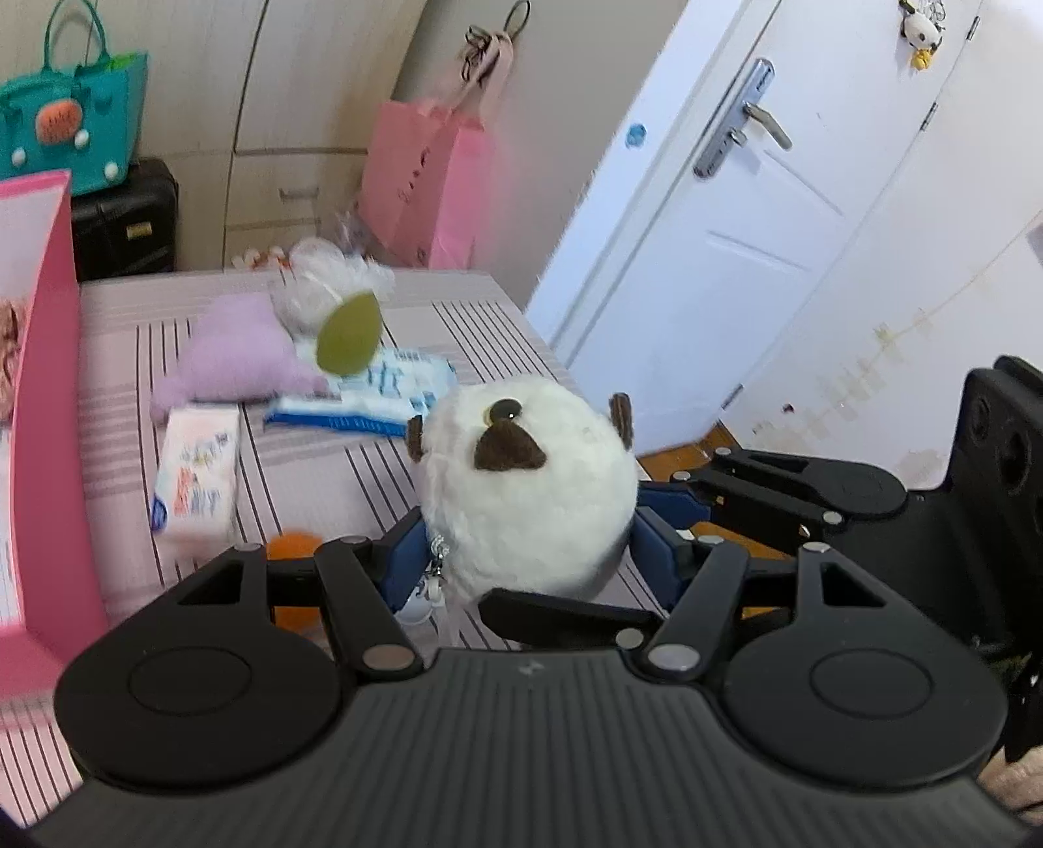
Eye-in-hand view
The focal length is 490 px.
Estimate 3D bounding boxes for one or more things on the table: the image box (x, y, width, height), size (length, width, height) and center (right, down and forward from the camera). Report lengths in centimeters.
purple star plush: [151, 293, 177, 130], [10.7, 8.4, 3.6], [-18.1, -3.9, 26.5] cm

